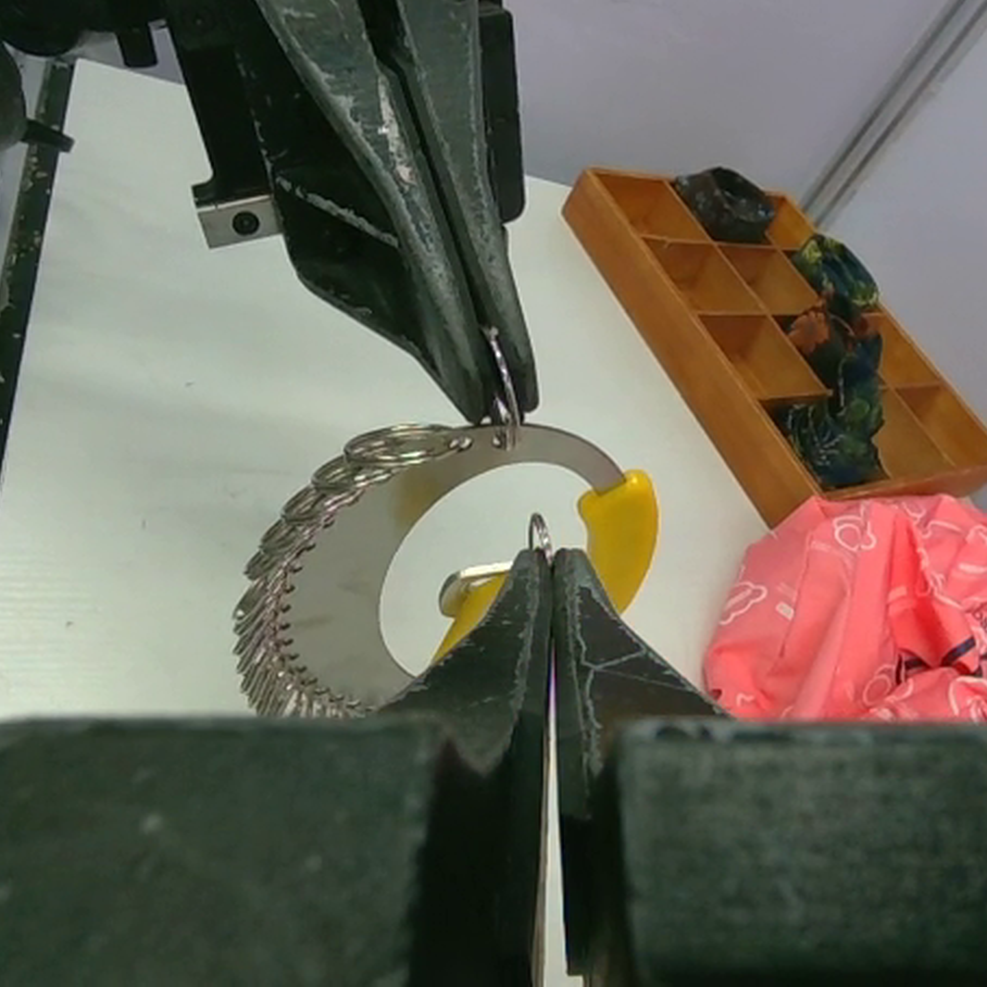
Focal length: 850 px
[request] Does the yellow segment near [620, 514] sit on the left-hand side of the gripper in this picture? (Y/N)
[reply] N
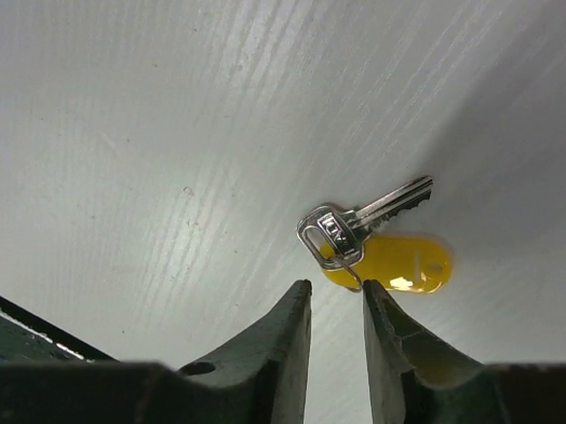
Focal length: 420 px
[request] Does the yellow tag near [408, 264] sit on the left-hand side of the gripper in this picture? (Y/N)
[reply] N
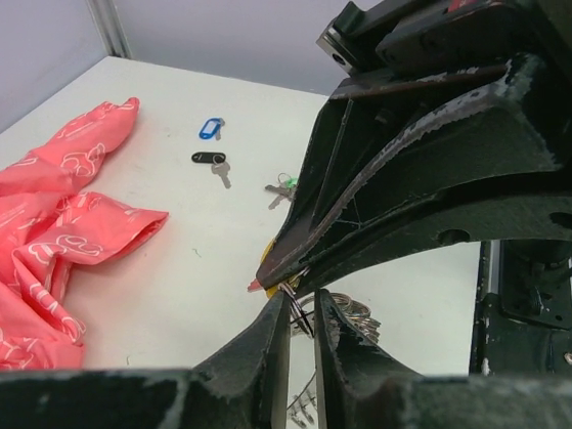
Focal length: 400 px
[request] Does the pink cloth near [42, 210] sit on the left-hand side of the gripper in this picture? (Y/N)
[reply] Y
